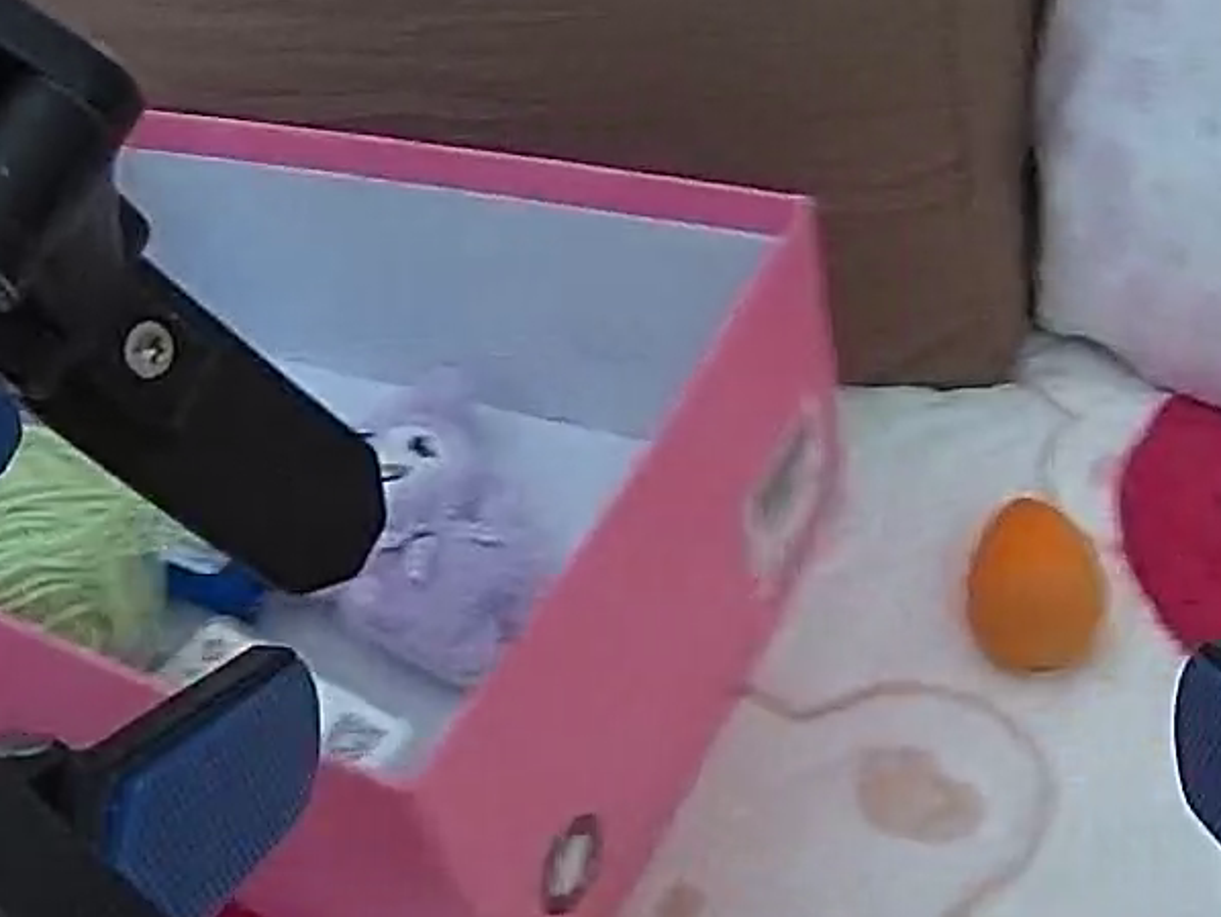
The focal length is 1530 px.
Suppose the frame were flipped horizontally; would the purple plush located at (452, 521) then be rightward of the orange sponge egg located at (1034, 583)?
Yes
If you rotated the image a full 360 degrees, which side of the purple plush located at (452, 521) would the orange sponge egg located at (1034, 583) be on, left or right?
Right
